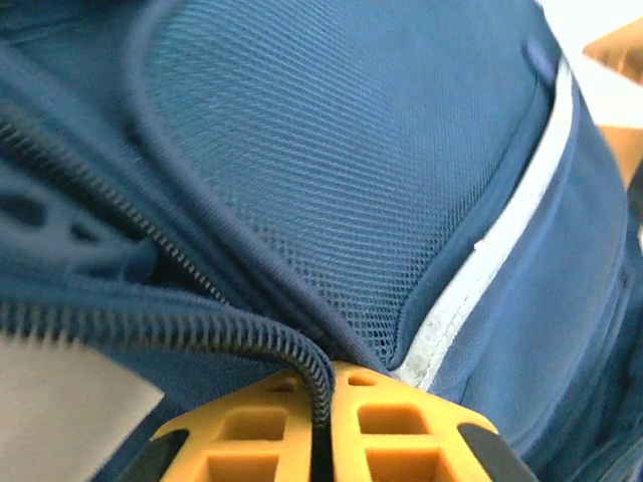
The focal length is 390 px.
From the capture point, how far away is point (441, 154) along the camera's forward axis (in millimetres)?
134

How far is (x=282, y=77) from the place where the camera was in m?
0.100

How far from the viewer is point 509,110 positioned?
0.541ft

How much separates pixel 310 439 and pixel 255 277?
33 millimetres

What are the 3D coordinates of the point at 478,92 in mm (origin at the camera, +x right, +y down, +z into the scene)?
(64, -58, 154)

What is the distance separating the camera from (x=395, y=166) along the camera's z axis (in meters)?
0.120

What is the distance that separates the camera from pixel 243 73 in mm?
94

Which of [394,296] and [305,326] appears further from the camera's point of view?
[394,296]

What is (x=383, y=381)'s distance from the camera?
0.261ft

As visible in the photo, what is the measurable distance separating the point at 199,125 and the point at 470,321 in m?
0.099

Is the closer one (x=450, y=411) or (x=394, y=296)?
(x=450, y=411)

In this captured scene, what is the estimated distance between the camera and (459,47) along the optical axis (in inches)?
6.01

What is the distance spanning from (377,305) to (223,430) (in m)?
0.054

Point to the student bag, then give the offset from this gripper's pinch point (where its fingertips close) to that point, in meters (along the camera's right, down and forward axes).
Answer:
(342, 171), offset (0.006, -0.053, 0.014)

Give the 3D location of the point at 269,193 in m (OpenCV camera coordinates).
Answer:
(-0.011, -0.011, 0.095)

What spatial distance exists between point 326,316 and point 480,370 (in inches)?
3.06

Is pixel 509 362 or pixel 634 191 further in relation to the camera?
pixel 634 191

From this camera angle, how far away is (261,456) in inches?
2.32
